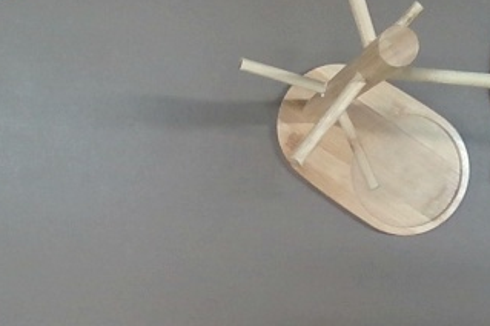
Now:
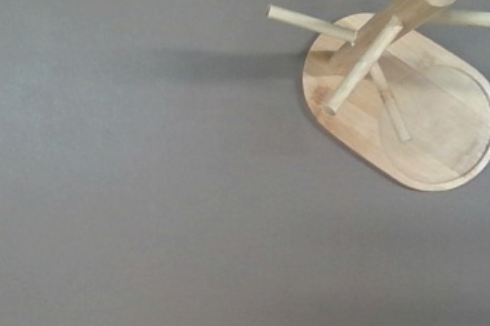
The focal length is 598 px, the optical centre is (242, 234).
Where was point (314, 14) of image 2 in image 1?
[285, 67]
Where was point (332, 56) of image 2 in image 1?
[305, 104]
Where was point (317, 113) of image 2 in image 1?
[290, 159]
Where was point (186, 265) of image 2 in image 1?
[162, 307]
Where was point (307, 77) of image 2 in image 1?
[282, 124]
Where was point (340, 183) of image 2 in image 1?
[313, 227]
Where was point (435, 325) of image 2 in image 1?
out of view
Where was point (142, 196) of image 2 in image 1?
[118, 238]
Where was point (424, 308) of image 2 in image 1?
out of view
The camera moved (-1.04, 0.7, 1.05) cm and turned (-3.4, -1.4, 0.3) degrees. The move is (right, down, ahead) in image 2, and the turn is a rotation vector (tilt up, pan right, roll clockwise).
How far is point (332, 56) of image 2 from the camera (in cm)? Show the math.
In image 1: (305, 104)
Lens distortion: small
Without the rotation = (305, 104) rotated by (3.4, 1.4, -0.3) degrees = (320, 65)
Disparity in x = 320 - 332 = -12 px
Pixels from centre = 320 - 242 = 78 px
Depth = (focal length · move right - pixels from centre · move ahead) / disparity = (598 · (-1.04) - 78 · 1.05) / (-12) = (-621.92 - 81.9) / (-12) = -703.82 / (-12) = 58.7 cm
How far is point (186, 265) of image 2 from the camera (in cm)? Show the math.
In image 1: (162, 307)
Lens distortion: small
Without the rotation = (162, 307) rotated by (3.4, 1.4, -0.3) degrees = (178, 271)
Disparity in x = 178 - 186 = -8 px, too small to triangulate
Estimated depth ≈ 63.3 cm
